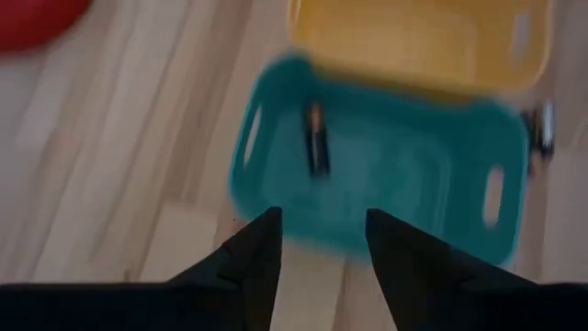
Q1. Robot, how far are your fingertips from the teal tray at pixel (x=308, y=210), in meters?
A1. 0.099

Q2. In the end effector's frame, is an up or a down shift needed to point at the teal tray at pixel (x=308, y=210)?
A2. down

